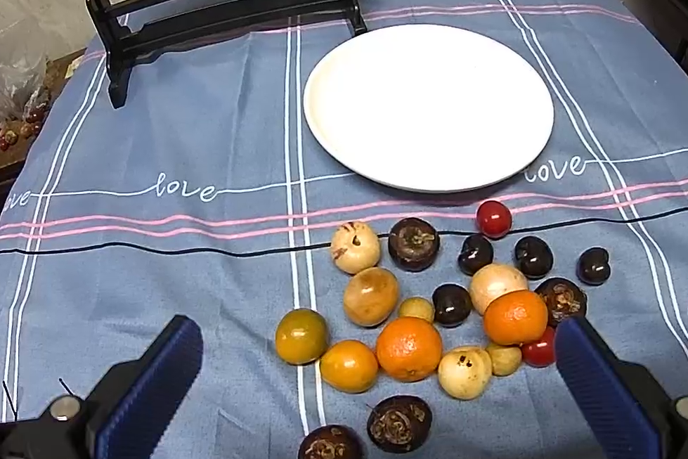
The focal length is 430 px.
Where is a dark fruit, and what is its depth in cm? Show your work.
Location: (414, 240)
Endpoints: (407, 270), (419, 219)
Size in the image = sqrt((419 - 407)^2 + (270 - 219)^2) = 52 px
Physical size ≈ 4.3 cm
Distance from the camera = focal length * physical size / size in the image = 430 * 4.3 / 52 = 35.6 cm
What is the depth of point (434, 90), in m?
0.474
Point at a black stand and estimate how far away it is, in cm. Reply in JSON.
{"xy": [129, 47], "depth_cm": 51.8}
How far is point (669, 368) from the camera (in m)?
0.270
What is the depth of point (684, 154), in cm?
39.5
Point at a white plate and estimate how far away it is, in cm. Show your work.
Location: (422, 107)
Endpoints: (303, 103), (553, 113)
Size in the image = sqrt((553 - 303)^2 + (113 - 103)^2) = 250 px
Physical size ≈ 25.8 cm
Distance from the camera = focal length * physical size / size in the image = 430 * 25.8 / 250 = 44.4 cm
